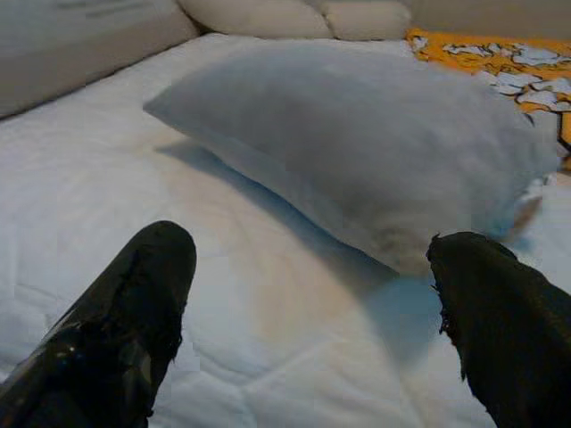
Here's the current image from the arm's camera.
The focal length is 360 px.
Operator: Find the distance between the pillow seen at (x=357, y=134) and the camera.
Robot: 27.6 centimeters.
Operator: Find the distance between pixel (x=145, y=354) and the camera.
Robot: 6.7 centimeters.
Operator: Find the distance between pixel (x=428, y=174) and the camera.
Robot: 24.3 centimeters.
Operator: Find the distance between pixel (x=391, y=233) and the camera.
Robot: 23.2 centimeters.
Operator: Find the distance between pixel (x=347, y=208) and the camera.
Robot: 25.9 centimeters.
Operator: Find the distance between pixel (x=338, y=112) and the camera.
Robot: 29.5 centimeters.
